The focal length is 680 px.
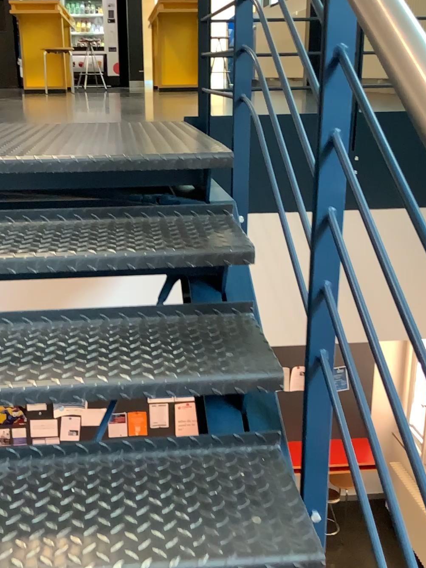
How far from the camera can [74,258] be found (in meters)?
1.52

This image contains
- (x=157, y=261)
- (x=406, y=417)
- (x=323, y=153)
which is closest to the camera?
(x=406, y=417)

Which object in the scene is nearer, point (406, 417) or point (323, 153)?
point (406, 417)

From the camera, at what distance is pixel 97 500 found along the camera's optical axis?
3.88 ft

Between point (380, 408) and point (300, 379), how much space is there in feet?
1.18

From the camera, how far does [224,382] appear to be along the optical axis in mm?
1297

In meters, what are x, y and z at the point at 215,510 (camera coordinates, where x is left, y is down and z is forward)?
(0.00, 0.39, 1.17)

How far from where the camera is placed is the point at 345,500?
1226 mm

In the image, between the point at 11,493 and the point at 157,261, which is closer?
the point at 11,493

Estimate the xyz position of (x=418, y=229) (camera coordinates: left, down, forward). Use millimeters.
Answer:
(-239, -63, 802)

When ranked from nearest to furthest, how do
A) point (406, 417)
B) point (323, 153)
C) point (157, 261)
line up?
1. point (406, 417)
2. point (323, 153)
3. point (157, 261)

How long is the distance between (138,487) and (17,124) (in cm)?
178

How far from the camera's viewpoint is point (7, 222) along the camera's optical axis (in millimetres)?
1700

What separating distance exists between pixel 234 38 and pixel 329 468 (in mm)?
1230

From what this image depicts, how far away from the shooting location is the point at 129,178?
175cm

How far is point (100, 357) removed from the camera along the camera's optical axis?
4.46ft

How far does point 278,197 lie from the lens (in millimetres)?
1579

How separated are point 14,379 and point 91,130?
1251 millimetres

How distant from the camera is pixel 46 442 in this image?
1314 millimetres

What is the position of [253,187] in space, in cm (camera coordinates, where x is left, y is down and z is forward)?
(-10, -24, 171)

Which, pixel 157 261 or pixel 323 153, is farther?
pixel 157 261

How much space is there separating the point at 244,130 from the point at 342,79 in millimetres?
715

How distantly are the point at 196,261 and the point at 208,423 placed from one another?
0.37 metres
